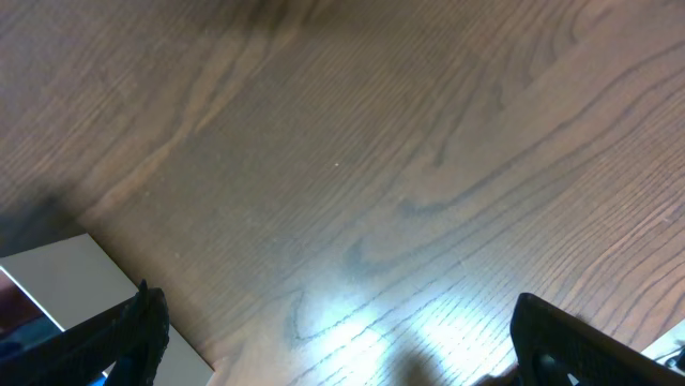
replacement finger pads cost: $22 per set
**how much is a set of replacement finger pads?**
A set of replacement finger pads costs $22.

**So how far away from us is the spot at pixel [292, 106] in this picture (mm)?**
326 mm.

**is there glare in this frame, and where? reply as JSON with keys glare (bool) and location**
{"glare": true, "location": "bottom centre, on the wood surface"}

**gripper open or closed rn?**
It's open, with the two black fingers spread wide apart.

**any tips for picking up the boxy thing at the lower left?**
Grip it gently across its pale sides and lift slowly, in case it's light or easily dented.

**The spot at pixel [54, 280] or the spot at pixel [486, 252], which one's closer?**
The spot at pixel [54, 280].

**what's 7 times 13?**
7 times 13 is 91.

